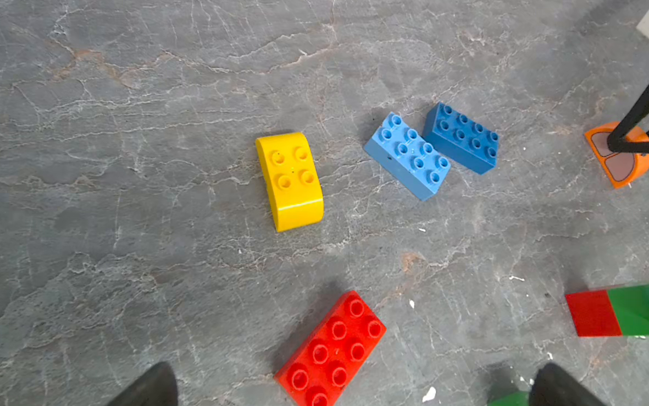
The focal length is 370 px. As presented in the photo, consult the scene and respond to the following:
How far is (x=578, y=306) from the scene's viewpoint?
0.967 feet

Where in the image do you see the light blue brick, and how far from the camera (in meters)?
(406, 155), 0.276 meters

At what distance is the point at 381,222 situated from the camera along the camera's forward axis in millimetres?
276

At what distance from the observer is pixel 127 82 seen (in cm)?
25.1

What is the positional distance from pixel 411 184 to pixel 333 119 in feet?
0.256

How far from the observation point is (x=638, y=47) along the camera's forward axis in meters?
0.467

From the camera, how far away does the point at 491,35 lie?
0.377 metres

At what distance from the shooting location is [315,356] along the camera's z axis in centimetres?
22.0

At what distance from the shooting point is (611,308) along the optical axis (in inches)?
10.53

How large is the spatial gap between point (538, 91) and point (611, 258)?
0.173 meters

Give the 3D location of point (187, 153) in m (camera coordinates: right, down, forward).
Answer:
(-0.089, -0.032, 0.249)

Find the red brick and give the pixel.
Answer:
(331, 356)

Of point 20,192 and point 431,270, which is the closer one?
point 20,192

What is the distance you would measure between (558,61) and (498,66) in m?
0.099

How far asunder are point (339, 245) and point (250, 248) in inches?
2.37

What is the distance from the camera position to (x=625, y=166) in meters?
0.363

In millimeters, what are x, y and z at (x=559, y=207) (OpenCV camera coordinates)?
(224, 4, 333)

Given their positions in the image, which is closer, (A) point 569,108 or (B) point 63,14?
(B) point 63,14

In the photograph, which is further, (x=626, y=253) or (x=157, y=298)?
(x=626, y=253)
